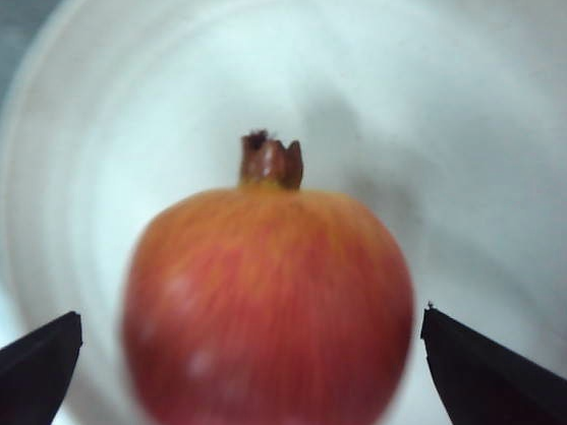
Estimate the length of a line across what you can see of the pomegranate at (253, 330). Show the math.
True span ≈ 6.7 cm
Opposite edges: (156, 419), (377, 219)
Apparent span = √((377 − 156)² + (419 − 219)²) = 298 px
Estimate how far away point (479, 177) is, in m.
0.139
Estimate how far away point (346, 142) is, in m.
0.148
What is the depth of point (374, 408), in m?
0.098
